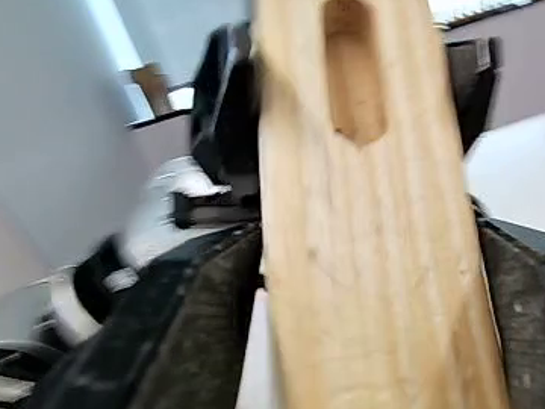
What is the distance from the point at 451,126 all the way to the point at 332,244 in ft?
0.113

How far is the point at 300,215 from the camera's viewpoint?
0.289ft

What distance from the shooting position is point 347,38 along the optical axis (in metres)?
0.106

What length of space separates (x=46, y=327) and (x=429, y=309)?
269mm

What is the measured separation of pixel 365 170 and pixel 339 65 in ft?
0.092

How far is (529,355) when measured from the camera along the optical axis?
0.063 m

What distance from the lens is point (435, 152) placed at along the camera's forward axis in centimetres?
8.6

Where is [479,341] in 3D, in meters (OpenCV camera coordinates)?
(0.035, 0.023, 0.073)

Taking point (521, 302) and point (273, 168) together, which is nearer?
point (521, 302)

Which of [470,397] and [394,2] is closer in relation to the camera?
[470,397]

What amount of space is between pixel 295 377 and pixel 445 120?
5.7 centimetres

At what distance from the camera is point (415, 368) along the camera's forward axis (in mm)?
74

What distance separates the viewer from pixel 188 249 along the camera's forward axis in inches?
3.24

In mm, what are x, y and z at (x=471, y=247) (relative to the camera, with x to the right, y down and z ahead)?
(36, 8, 79)

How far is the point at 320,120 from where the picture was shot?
0.094 meters

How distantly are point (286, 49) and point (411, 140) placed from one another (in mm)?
34

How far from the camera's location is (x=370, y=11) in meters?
0.100

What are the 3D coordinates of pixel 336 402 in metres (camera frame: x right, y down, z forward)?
(0.011, 0.033, 0.076)

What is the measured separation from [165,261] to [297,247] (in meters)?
0.023

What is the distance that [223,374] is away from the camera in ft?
0.253
